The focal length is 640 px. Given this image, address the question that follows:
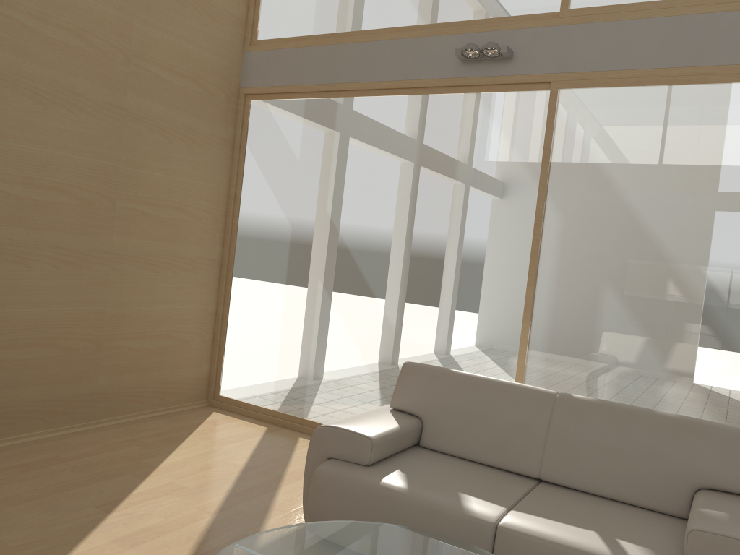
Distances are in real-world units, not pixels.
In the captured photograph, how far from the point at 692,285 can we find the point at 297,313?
2.80 meters

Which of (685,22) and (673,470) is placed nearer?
(673,470)

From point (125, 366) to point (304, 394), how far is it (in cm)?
134

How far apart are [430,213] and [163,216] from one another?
6.61 ft

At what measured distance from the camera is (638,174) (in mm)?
3795

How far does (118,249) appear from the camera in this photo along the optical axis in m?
4.53

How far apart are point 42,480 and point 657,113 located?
4.05m

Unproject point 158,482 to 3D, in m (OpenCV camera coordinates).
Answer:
(-1.21, 1.17, 3.66)

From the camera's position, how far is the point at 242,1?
5.30 m

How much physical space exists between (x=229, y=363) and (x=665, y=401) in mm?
3354

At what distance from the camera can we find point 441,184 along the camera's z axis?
446cm

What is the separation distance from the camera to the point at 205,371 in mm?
5417

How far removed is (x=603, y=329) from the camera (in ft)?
12.7

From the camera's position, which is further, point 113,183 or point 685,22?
point 113,183

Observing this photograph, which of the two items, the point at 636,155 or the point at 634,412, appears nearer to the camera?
the point at 634,412

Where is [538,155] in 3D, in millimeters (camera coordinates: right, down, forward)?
(1086, -784, 4124)

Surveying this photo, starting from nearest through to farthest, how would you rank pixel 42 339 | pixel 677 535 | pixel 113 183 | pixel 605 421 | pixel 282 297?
pixel 677 535 < pixel 605 421 < pixel 42 339 < pixel 113 183 < pixel 282 297

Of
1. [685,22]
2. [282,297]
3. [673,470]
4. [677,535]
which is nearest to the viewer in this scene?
[677,535]

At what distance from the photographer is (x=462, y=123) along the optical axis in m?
4.40

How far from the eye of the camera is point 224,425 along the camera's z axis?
4932 millimetres

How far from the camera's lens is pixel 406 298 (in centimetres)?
458

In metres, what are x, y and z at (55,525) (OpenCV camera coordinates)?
(-1.47, 1.16, 3.00)

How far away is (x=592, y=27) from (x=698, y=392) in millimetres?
2264
